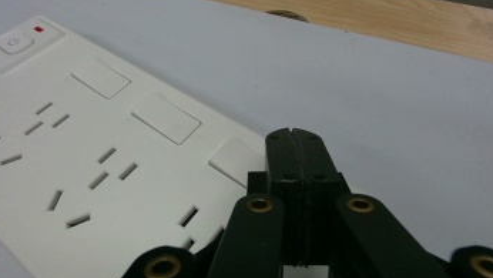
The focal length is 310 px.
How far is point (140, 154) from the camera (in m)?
0.120
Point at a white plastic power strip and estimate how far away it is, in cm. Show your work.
Location: (67, 171)
Opposite edges: (27, 267), (136, 69)
Size in pixels = sqrt((136 - 27)^2 + (267 - 69)^2) = 226 px
True size ≈ 9.0 cm
Distance from the camera = focal length * true size / size in pixels = 310 * 9.0 / 226 = 12.3 cm
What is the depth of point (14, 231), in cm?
10.5
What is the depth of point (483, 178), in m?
0.138
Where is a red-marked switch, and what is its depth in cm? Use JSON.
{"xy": [14, 42], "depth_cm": 16.1}
